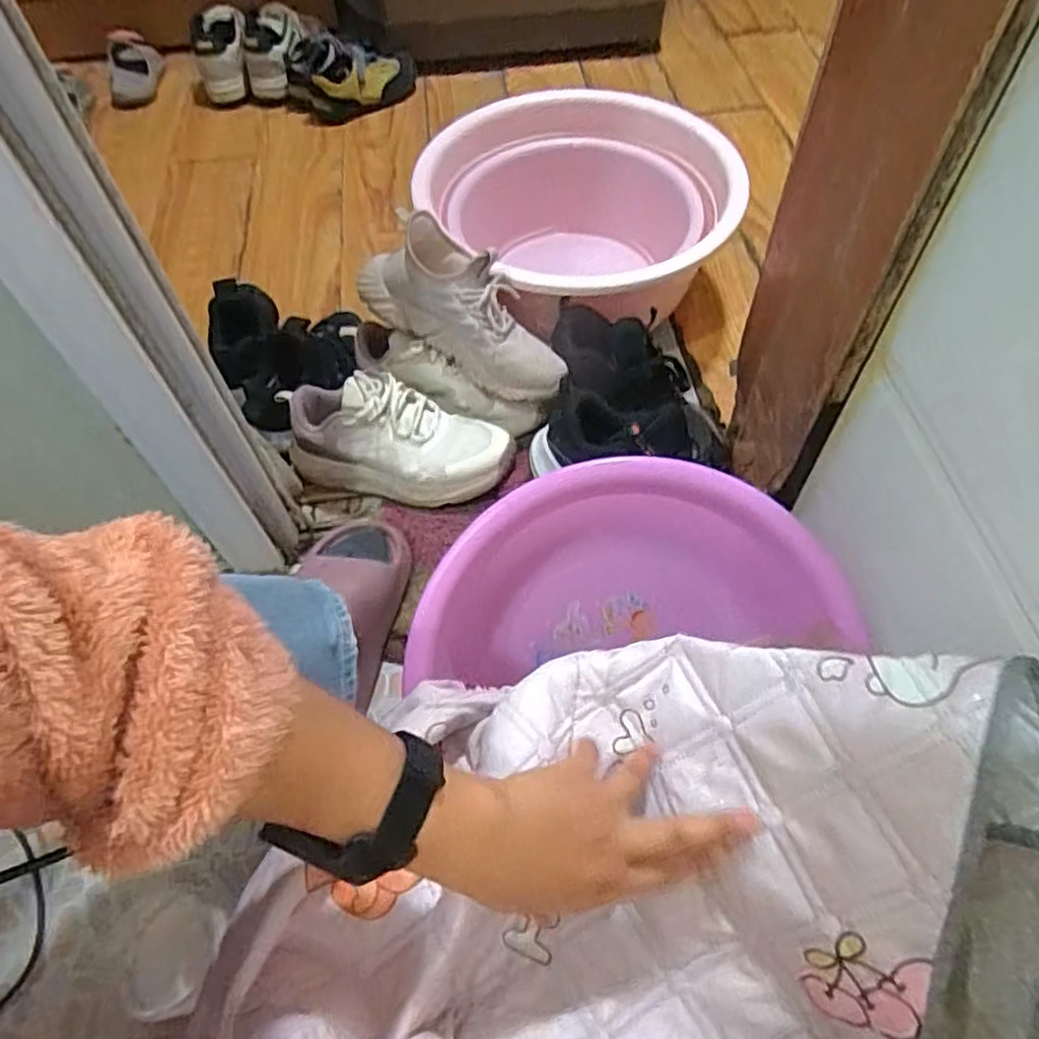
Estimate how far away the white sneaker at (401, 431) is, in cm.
76.1
